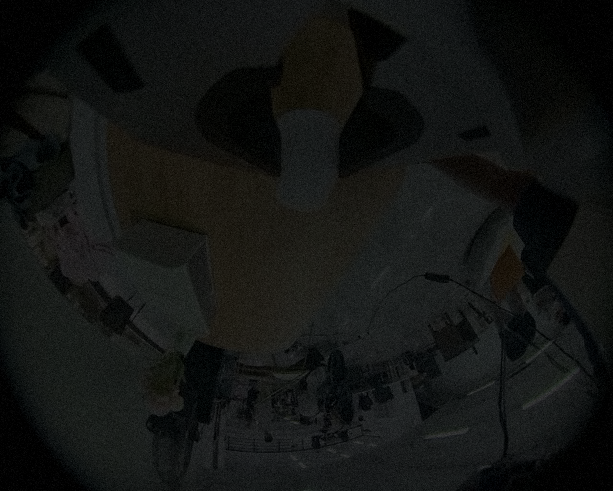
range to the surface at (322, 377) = 150 centimeters.
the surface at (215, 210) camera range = 19 centimeters.
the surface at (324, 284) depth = 30 centimeters.
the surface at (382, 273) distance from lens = 104 centimeters.
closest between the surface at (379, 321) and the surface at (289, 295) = The surface at (289, 295).
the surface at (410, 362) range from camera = 313 centimeters.
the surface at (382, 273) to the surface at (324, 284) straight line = 92 centimeters.
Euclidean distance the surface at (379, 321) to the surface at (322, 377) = 105 centimeters.
